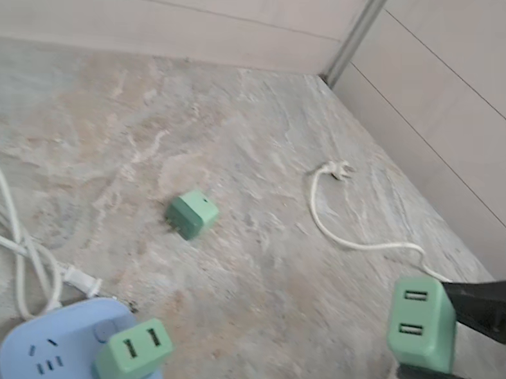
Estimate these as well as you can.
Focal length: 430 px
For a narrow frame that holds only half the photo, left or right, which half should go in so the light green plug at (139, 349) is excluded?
right

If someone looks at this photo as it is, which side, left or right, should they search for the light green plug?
left

